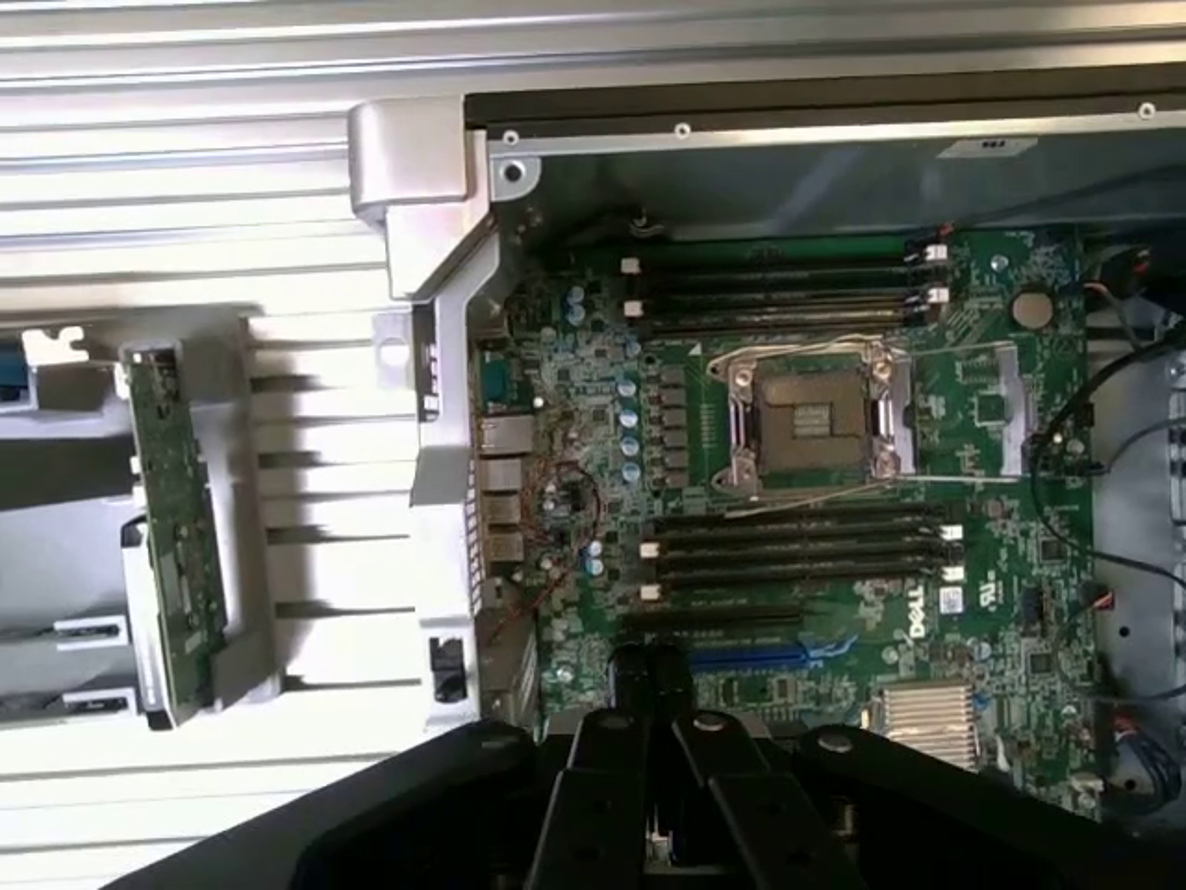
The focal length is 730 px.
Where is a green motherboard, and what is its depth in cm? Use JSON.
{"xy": [829, 588], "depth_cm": 36.7}
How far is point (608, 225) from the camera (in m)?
0.324
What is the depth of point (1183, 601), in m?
0.366
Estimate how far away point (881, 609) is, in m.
0.368
